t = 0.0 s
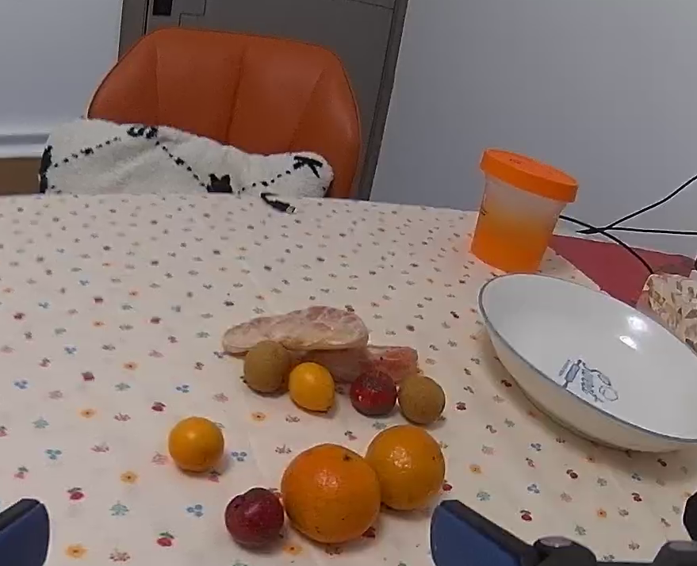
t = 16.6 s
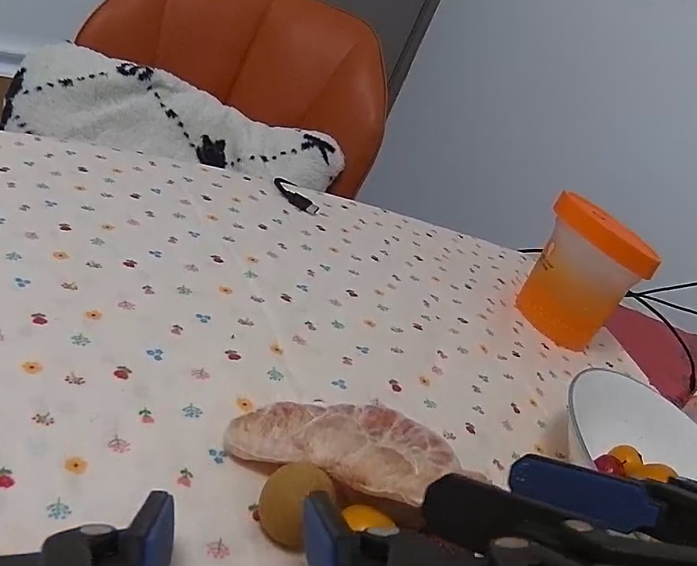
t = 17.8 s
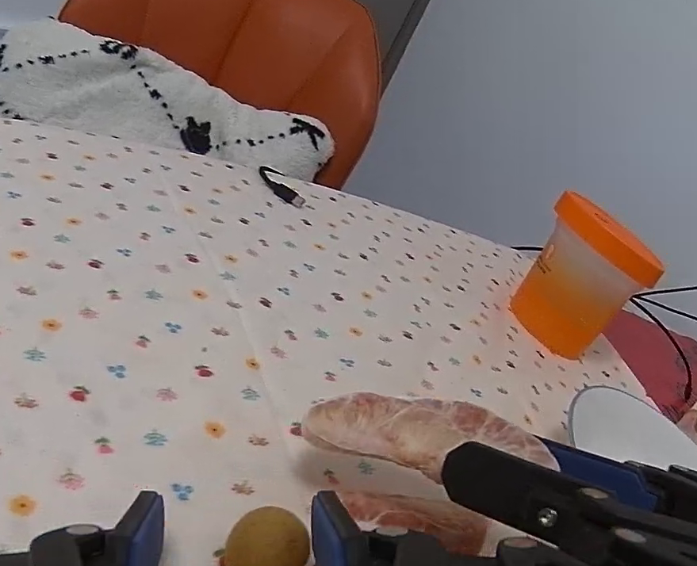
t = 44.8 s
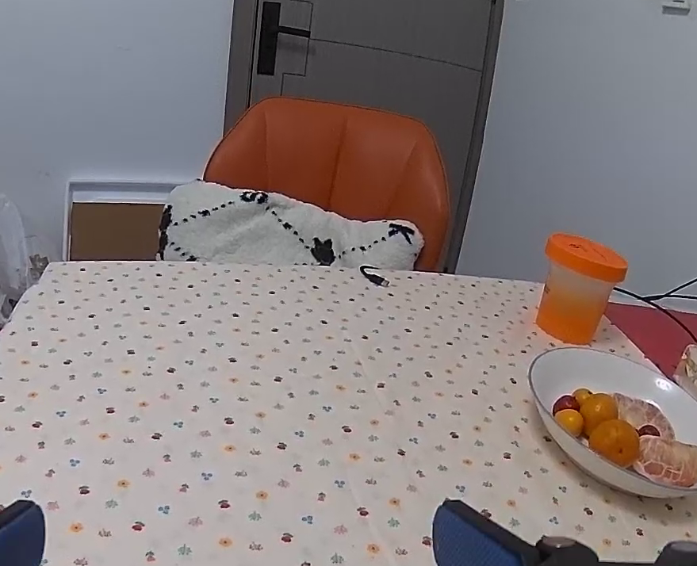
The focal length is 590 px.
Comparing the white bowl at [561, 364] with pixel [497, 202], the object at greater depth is pixel [497, 202].
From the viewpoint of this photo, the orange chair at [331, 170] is 1.184 metres away.
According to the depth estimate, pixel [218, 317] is 0.574 metres from the camera.
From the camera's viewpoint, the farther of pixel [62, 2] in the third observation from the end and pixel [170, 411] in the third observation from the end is pixel [62, 2] in the third observation from the end.
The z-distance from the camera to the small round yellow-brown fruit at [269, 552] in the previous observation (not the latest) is 0.157 metres.
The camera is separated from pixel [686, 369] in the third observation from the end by 0.639 metres.
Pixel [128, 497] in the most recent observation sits 0.329 metres from the camera.
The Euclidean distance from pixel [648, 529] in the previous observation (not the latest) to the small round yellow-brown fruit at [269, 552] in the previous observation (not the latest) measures 0.105 metres.
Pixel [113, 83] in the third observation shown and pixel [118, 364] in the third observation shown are 0.579 metres apart.
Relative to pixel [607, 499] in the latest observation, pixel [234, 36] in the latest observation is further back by 1.285 metres.
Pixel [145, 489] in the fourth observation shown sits 0.340 metres from the camera.
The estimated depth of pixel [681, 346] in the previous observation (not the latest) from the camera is 0.750 metres.
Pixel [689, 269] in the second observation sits 0.964 metres from the camera.
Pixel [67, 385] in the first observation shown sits 0.285 metres from the camera.
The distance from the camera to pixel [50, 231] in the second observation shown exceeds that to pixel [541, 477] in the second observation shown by 0.105 metres.
